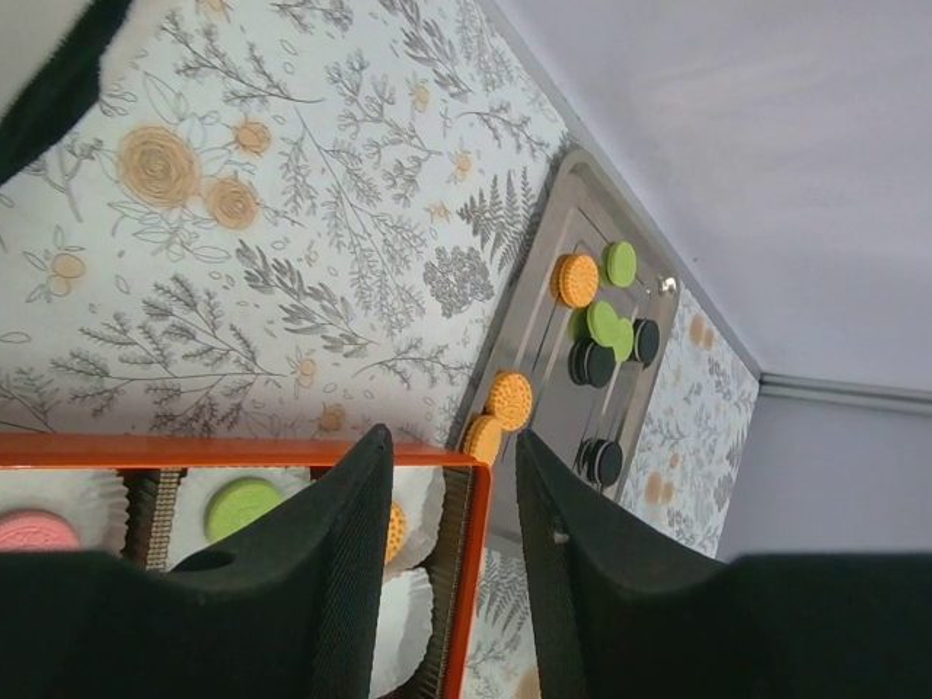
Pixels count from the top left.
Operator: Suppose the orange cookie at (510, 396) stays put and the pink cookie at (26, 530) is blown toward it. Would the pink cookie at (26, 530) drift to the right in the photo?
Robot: yes
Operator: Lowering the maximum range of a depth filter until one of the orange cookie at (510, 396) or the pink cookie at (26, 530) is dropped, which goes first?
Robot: the orange cookie
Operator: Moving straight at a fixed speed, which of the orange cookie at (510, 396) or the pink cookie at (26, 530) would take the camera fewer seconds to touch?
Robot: the pink cookie
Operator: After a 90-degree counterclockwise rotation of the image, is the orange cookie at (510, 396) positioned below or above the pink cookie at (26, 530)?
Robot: above
